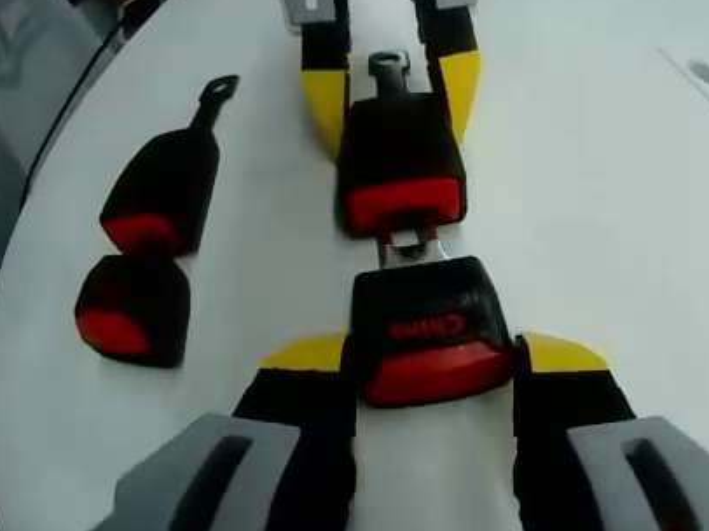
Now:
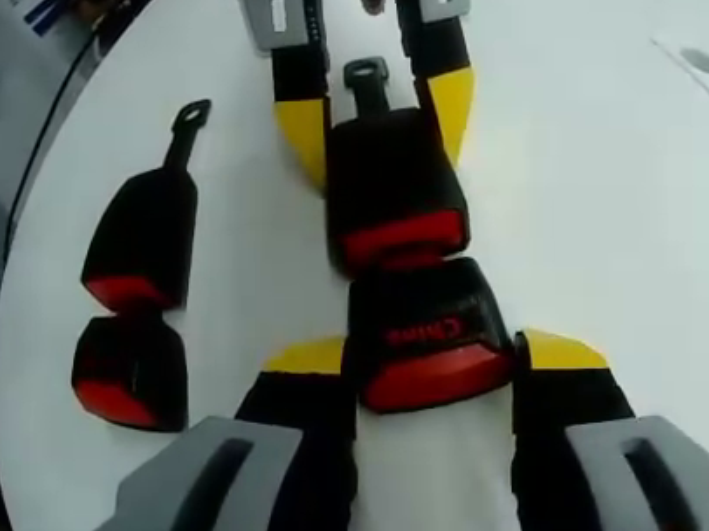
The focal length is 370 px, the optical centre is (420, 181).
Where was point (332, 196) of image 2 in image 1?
[344, 164]
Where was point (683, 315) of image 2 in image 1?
[670, 300]
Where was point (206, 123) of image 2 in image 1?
[233, 95]
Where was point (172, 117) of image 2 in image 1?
[199, 89]
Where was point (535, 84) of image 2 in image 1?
[544, 83]
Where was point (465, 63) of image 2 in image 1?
[472, 46]
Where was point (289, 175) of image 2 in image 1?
[306, 144]
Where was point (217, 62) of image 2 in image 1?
[246, 43]
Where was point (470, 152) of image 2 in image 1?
[475, 132]
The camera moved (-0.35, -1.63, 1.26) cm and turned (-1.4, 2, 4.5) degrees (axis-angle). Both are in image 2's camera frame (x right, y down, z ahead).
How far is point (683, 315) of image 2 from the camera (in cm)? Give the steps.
In image 1: (670, 300)
Lens distortion: too large to triangulate
Estimated depth ≈ 11.9 cm
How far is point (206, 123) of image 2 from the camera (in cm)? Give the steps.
In image 1: (233, 95)
Lens distortion: too large to triangulate
Estimated depth ≈ 21.6 cm
